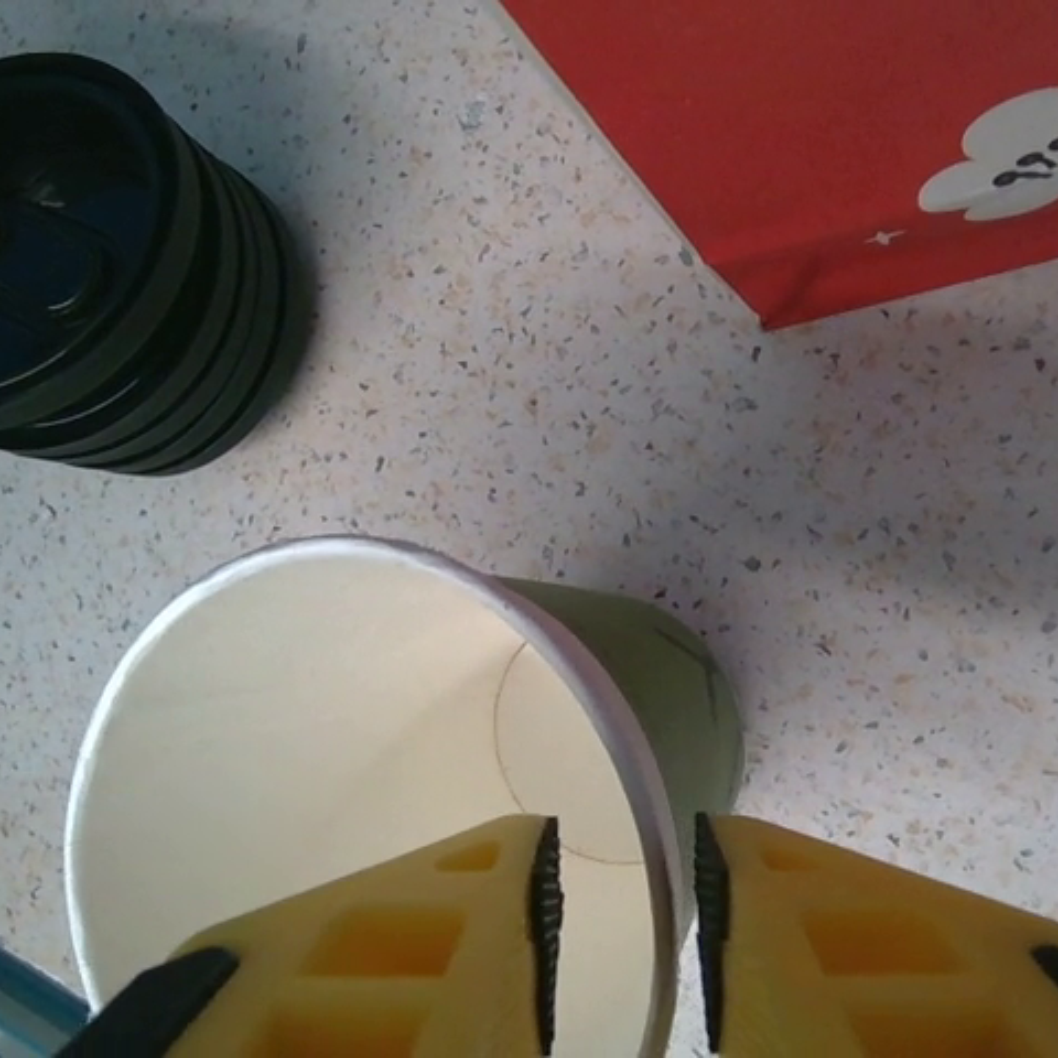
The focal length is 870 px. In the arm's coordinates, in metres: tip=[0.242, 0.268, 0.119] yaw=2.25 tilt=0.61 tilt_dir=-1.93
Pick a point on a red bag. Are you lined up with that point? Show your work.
Red bag: at (854, 155)
Where the gripper would land, going straight down: (629, 856)
Gap right in the picture: about 0.023 m
Gap up in the picture: about 0.089 m
Picture right, in the arm's axes = (cos(yaw), sin(yaw)) = (cos(2.25), sin(2.25)) = (-0.628, 0.778)
Picture up, in the arm's axes = (-sin(yaw), cos(yaw)) = (-0.778, -0.628)
Move = gap right * picture right + gap up * picture up = 0.023 * (-0.628, 0.778) + 0.089 * (-0.778, -0.628) = (-0.084, -0.038) m
New position = tip + move = (0.242, 0.268) + (-0.084, -0.038) = (0.158, 0.230) m
Distance to move = sqrt((-0.084)^2 + (-0.038)^2) = 0.092 m
Lined up (within 0.02 m)? 0.092 >= 0.02, so no
